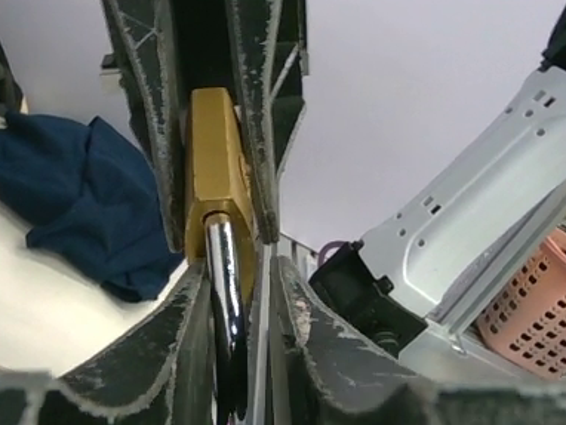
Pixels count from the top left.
how far is it the spot at pixel (399, 153) to the spot at pixel (65, 65)
(in m)
=> Around 0.430 m, point to point.
Range to the spot at pixel (368, 236) in m?
=> Maybe 0.460 m.
Determine the additional camera distance of the spot at pixel (399, 153) over the spot at pixel (172, 360). (in m)
=> Looks like 0.664 m.
Hey, which is nearer the camera, the spot at pixel (65, 65) or the spot at pixel (221, 52)?
=> The spot at pixel (221, 52) is the nearer one.
Please estimate how far the spot at pixel (172, 360) lies from the spot at pixel (368, 236). (in m)
=> 0.387 m
